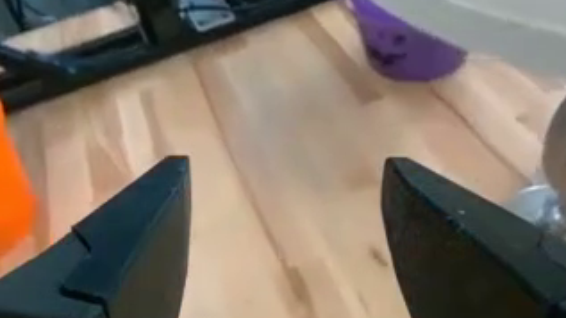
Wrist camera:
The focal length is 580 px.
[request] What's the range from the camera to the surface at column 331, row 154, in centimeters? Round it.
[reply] Approximately 56 centimeters
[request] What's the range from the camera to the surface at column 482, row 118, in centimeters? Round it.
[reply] Approximately 56 centimeters
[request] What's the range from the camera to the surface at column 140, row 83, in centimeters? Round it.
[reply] Approximately 69 centimeters
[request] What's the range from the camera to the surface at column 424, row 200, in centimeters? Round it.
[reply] Approximately 9 centimeters
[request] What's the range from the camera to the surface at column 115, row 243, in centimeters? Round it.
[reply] Approximately 7 centimeters
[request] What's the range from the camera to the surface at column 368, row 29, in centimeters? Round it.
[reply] Approximately 58 centimeters
